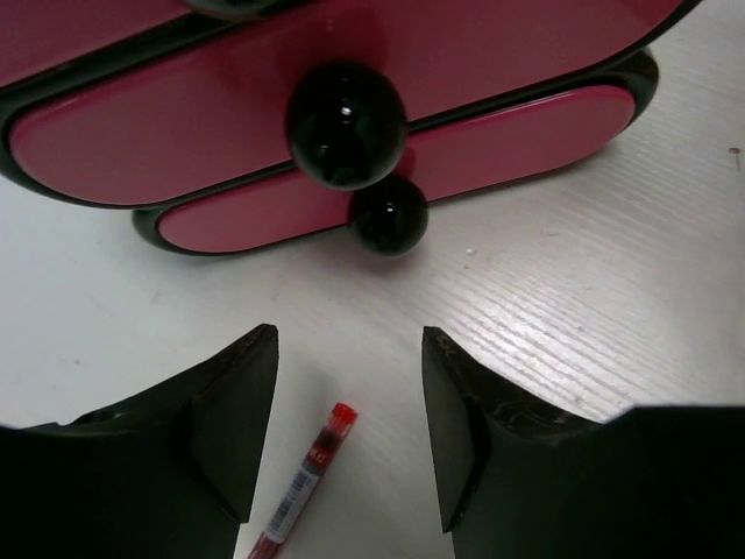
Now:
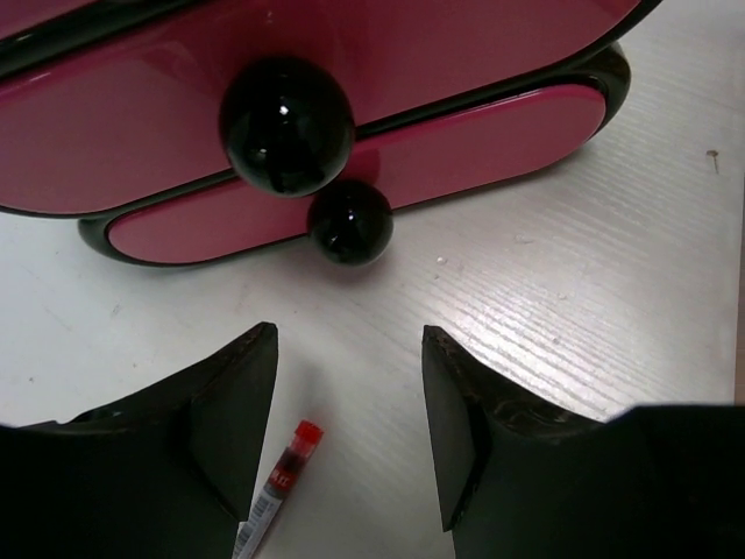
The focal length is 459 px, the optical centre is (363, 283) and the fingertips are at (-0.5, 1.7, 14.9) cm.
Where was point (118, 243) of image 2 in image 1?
[166, 233]
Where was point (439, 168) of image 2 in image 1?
[473, 163]
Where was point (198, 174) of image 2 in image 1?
[248, 169]
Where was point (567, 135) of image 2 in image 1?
[595, 133]
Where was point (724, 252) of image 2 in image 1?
[743, 245]
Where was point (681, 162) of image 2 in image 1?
[703, 158]
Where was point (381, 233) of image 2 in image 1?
[417, 225]
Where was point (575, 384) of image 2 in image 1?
[599, 370]
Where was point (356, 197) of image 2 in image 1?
[393, 190]
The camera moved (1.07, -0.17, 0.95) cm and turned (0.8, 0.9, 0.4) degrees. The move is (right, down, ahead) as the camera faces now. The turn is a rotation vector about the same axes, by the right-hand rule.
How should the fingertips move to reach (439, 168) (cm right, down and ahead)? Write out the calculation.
In image 1: (473, 163)
Lens distortion: small
Without the rotation = (473, 163) rotated by (-0.8, -0.9, -0.4) degrees = (464, 170)
Disparity in x = 464 - 439 = 25 px
Pixels from centre = 464 - 363 = 101 px
Depth = (focal length × move right - pixels from centre × move ahead) / disparity = (459 × 1.07 - 101 × 0.95) / 25 = (491.13 - 95.95) / 25 = 395.18 / 25 = 15.8 cm
Right of the camera = (x - centre x) × depth / focal length = (439 - 363) × 15.8 / 459 = 2.6 cm
Down from the camera = (y - centre y) × depth / focal length = (168 - 283) × 15.8 / 459 = -4.0 cm
From the fingertips = (right, down, depth) - fingertips = (2.6, -4.0, 15.8) - (-0.5, 1.7, 14.9) = (3.1, -5.7, 0.9) cm
Would the fingertips close on that exact spot? no
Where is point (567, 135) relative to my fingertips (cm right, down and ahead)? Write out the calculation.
In image 1: (595, 133)
Lens distortion: small, but the parallax is too slight for a reliable depth
Estimated depth ≈ 15.3 cm
Right of the camera = (x - centre x) × depth / focal length = (567 - 363) × 15.3 / 459 = 6.8 cm
Down from the camera = (y - centre y) × depth / focal length = (135 - 283) × 15.3 / 459 = -4.9 cm
From the fingertips = (right, down, depth) - fingertips = (6.8, -4.9, 15.3) - (-0.5, 1.7, 14.9) = (7.3, -6.6, 0.4) cm
Would the fingertips close on that exact spot? no
